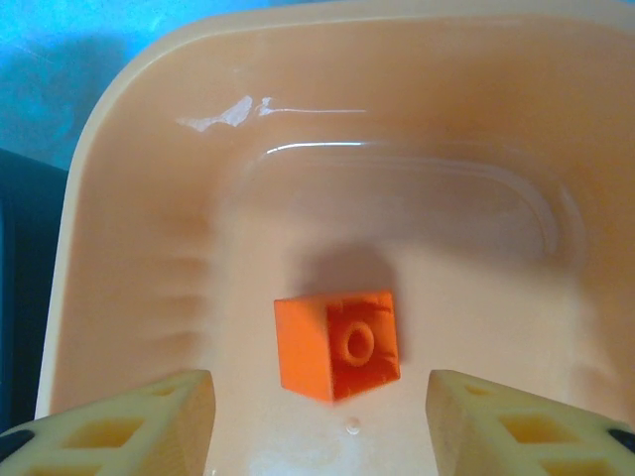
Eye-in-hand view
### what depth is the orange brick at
about 0.122 m

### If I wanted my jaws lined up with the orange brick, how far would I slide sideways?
right 0.006 m

